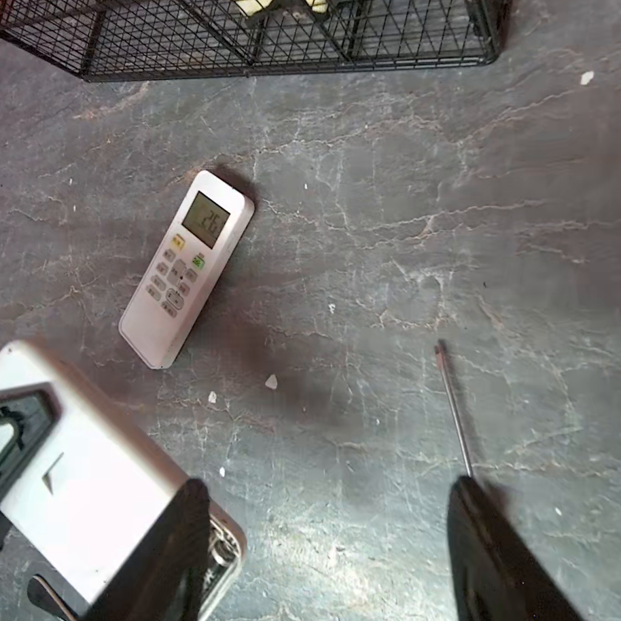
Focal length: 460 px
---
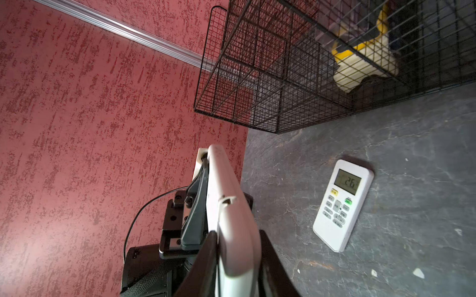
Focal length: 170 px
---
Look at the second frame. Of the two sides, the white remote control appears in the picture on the right.
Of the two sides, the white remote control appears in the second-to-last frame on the left.
